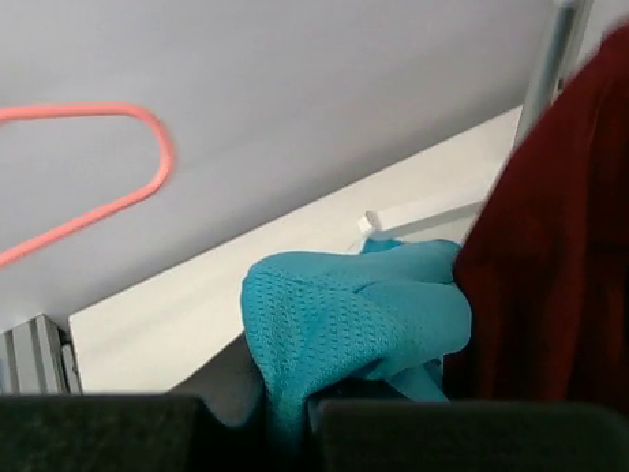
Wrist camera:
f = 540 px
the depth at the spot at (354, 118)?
The z-distance from the camera to the spot at (354, 118) is 63.6 centimetres.
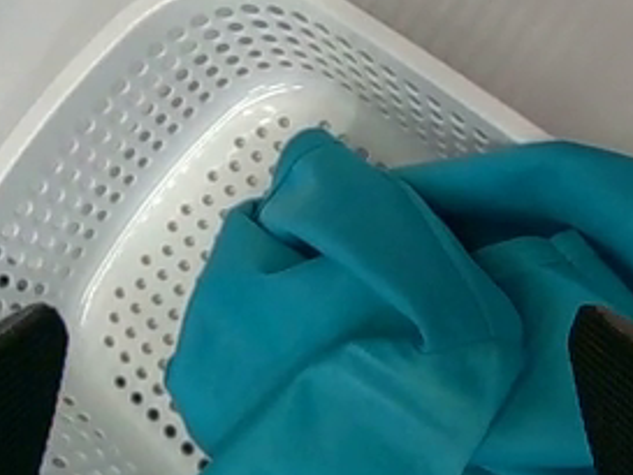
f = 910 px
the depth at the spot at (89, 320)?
The z-distance from the camera to the spot at (89, 320) is 45.5 centimetres.
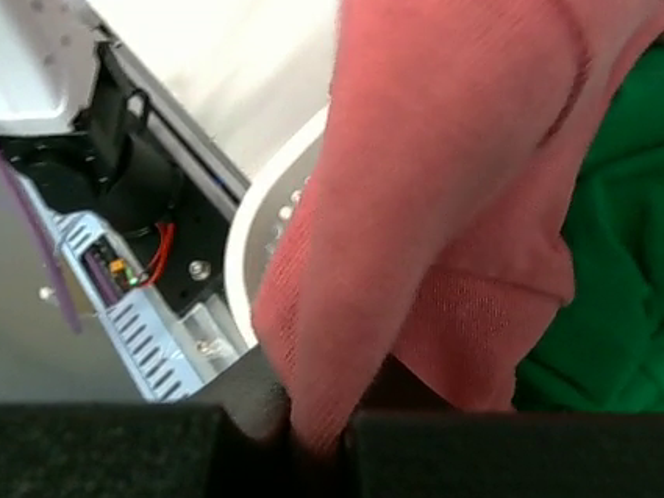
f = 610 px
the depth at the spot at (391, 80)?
The z-distance from the camera to the spot at (391, 80) is 8.6 centimetres.
